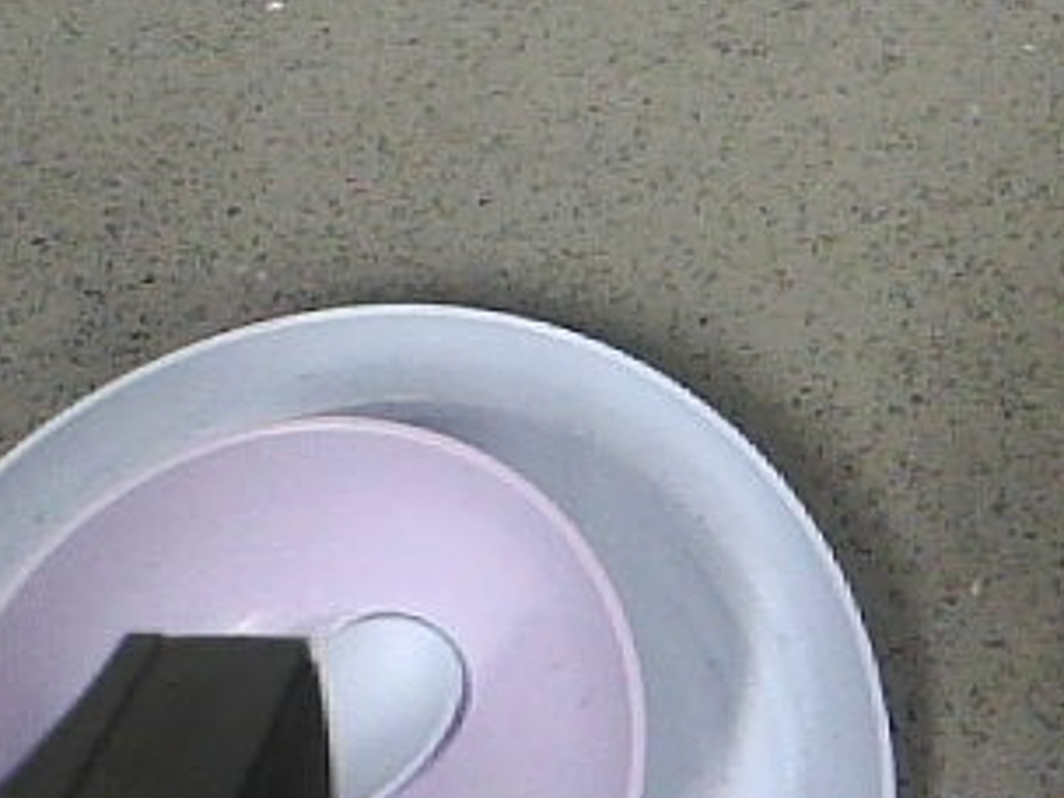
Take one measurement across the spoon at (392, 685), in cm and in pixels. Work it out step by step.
True size ≈ 3.6 cm
Edge pixels: (382, 614), (407, 780)
Size in the image = √((407 - 382)² + (780 - 614)²) = 168 px
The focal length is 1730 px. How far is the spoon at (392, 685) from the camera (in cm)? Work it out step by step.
Distance = focal length · true size / size in the image = 1730 · 3.6 / 168 = 37.1 cm
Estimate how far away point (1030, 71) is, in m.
0.475
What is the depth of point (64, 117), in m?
0.467
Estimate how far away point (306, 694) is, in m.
0.105
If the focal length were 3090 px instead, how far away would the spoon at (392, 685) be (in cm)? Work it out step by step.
Distance = focal length · true size / size in the image = 3090 · 3.6 / 168 = 66.2 cm
